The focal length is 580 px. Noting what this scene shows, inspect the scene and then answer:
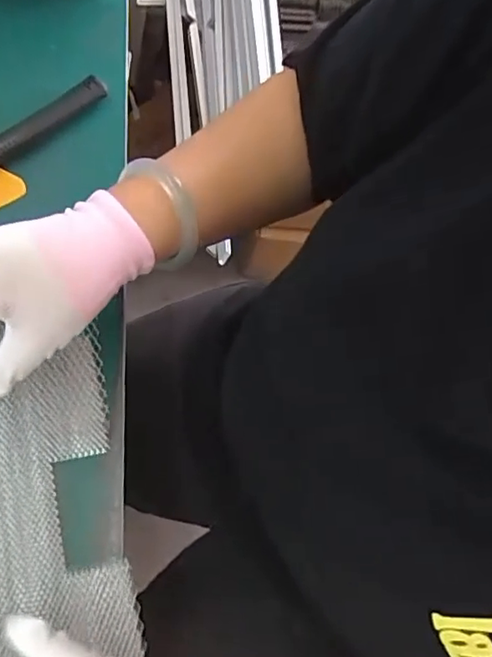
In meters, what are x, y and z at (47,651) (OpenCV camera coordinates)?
(-0.106, 0.171, 0.288)

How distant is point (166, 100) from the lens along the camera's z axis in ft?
3.708

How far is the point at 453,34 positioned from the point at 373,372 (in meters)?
0.150

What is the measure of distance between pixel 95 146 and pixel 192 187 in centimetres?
18.7

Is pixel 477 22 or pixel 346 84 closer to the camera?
pixel 477 22

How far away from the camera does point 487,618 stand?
25.1 cm

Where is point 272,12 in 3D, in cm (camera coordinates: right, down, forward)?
(3.3, -54.5, 103.8)

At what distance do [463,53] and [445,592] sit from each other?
221 mm

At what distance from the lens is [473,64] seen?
249 millimetres

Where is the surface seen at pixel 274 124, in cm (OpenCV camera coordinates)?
(1.4, -13.1, 38.6)

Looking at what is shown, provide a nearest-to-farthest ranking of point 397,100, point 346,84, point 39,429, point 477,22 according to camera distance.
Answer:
1. point 477,22
2. point 397,100
3. point 346,84
4. point 39,429

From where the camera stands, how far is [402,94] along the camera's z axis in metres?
0.281

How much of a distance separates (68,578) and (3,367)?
14.9 centimetres

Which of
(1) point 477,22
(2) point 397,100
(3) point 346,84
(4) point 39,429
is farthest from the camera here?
(4) point 39,429

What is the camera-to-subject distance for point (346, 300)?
1.016 ft

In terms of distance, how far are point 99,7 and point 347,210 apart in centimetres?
38.9

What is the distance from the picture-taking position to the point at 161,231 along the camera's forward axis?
0.375 m

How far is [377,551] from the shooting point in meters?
0.292

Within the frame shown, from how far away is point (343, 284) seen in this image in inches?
12.22

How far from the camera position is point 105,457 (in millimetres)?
398

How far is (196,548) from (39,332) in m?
0.345

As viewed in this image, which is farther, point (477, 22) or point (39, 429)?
point (39, 429)
